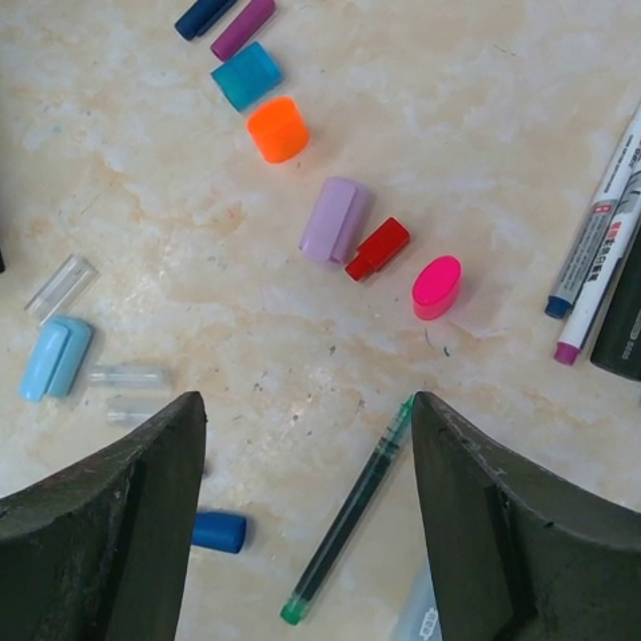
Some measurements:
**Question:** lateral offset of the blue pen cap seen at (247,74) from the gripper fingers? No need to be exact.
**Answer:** Looks like 4 centimeters left.

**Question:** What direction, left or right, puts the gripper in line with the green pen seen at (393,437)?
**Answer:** right

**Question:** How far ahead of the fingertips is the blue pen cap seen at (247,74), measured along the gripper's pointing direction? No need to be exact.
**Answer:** 22 centimeters in the pointing direction.

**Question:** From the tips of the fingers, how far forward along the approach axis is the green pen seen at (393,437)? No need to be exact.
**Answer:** Roughly 5 centimeters.

